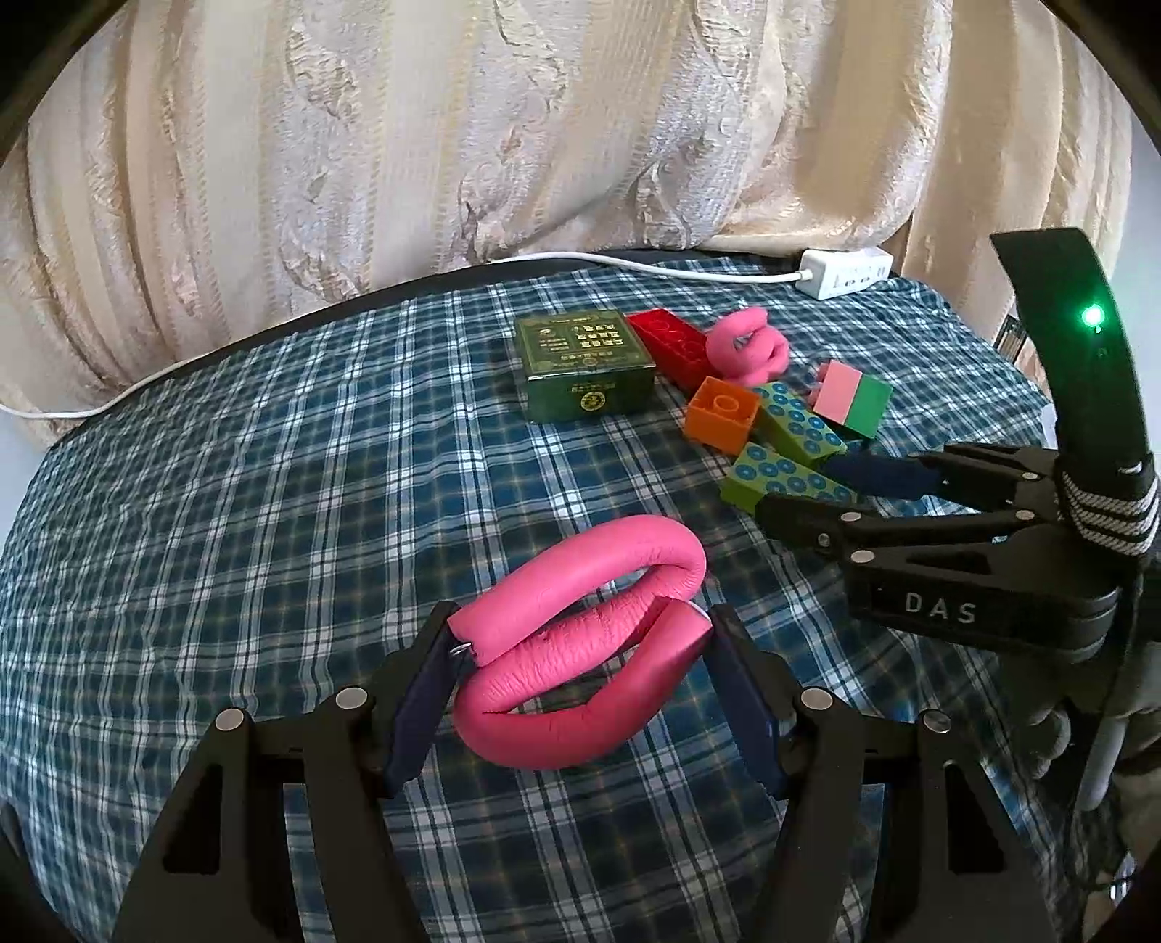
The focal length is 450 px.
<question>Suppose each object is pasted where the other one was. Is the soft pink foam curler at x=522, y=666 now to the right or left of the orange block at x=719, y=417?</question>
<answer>right</answer>
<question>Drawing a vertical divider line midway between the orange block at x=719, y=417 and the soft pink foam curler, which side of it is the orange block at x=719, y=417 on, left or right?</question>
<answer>right</answer>
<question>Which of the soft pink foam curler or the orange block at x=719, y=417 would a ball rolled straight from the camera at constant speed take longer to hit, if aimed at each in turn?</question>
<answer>the orange block</answer>
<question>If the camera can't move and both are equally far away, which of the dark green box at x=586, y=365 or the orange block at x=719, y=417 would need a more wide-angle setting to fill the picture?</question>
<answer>the dark green box</answer>
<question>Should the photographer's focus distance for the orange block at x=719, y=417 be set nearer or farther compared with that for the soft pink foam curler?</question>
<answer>farther</answer>
